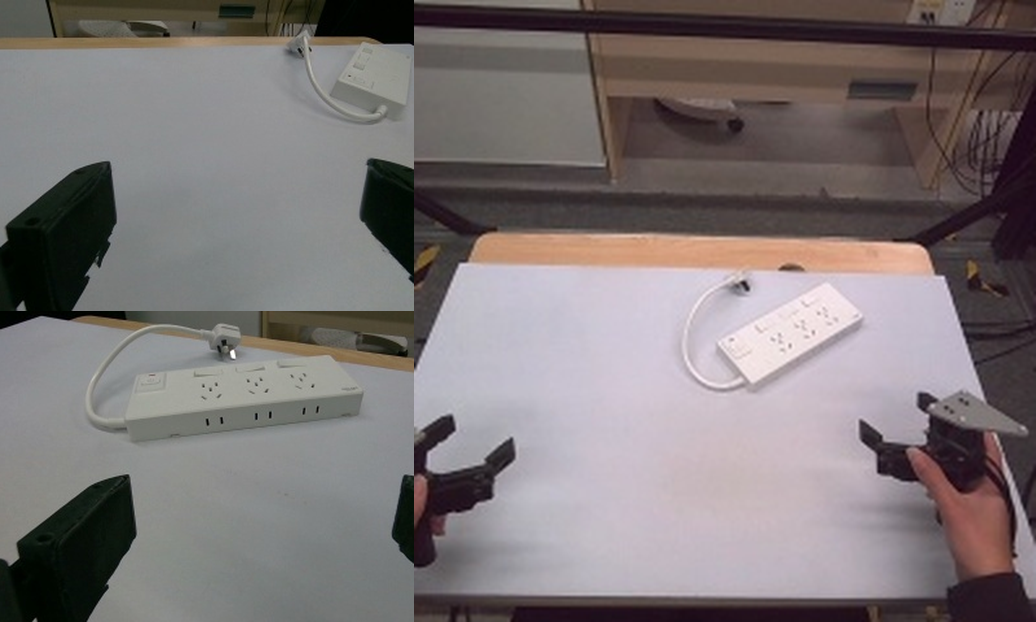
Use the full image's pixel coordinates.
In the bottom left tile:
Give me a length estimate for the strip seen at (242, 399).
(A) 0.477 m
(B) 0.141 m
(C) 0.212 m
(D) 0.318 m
C
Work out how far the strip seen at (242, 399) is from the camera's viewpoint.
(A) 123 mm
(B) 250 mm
B
